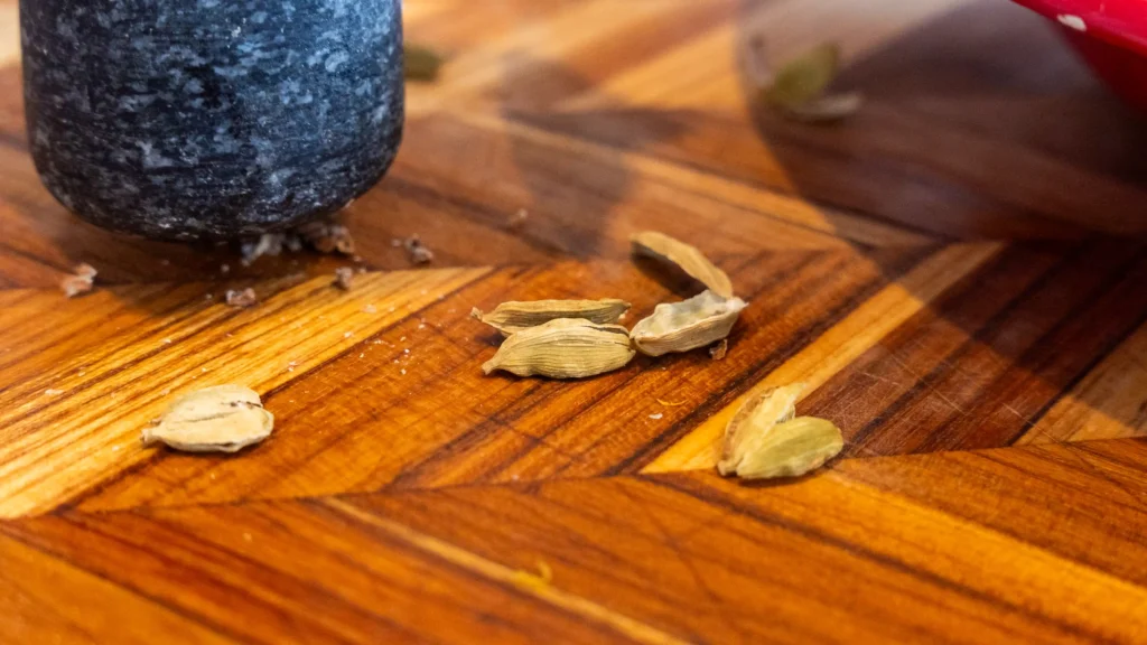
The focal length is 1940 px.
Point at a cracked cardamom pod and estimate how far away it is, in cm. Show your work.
Pixel: (550, 312)
Edges: (473, 317), (628, 307)
Apparent size = √((628 − 473)² + (317 − 307)²) = 155 px
Actual size ≈ 1.6 cm
Distance from the camera = focal length × actual size / apparent size = 1940 × 1.6 / 155 = 20.0 cm
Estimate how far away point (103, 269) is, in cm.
20.9
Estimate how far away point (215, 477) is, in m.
0.177
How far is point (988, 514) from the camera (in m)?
0.176
